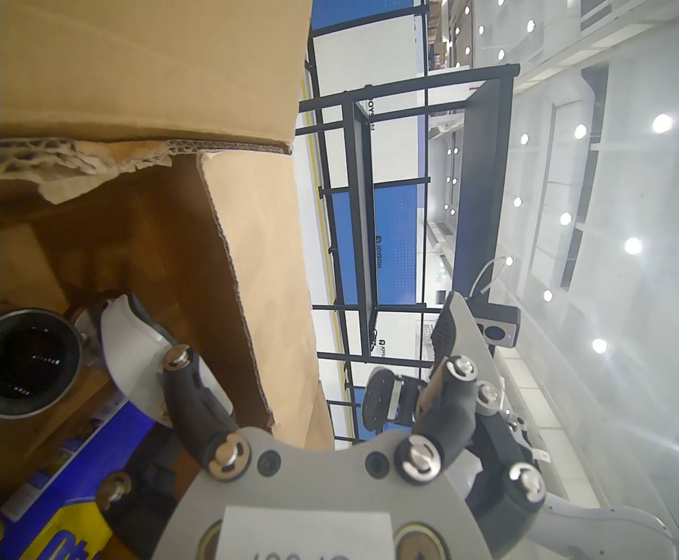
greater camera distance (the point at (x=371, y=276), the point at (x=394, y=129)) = the point at (x=394, y=129)
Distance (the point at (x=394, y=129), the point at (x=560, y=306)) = 3.7 m
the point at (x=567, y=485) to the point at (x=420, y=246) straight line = 3.6 m
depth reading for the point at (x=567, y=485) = 2.9 m
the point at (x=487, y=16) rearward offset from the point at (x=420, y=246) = 0.7 m
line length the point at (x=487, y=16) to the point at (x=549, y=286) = 4.4 m
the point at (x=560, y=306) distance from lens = 3.7 m
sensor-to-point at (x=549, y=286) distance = 3.9 m
